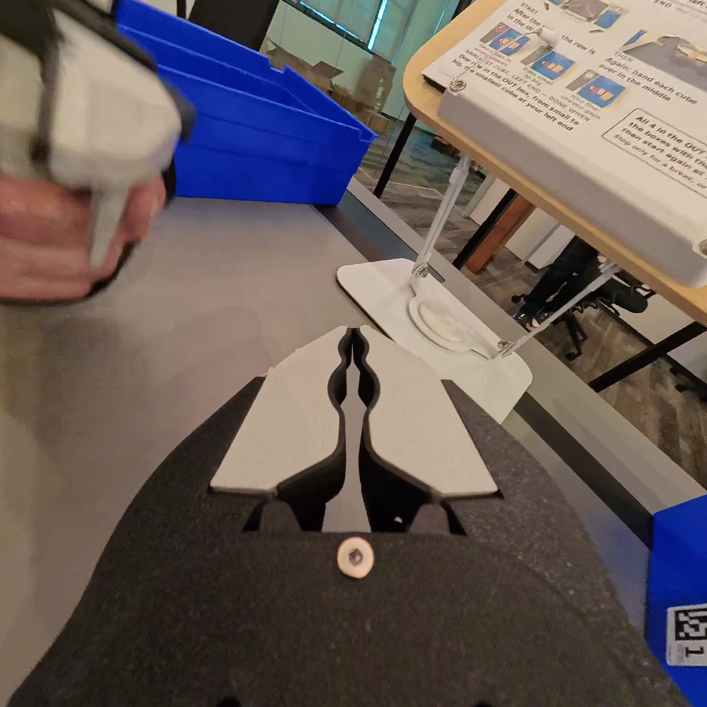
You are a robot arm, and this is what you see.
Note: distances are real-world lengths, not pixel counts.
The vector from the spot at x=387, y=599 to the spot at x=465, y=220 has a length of 4211 mm.
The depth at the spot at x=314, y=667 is 39 mm.
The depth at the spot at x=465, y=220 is 3657 mm.
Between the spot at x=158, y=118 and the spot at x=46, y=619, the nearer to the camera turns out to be the spot at x=158, y=118.
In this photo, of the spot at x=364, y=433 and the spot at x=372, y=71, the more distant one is the spot at x=372, y=71.
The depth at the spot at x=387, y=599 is 45 mm.
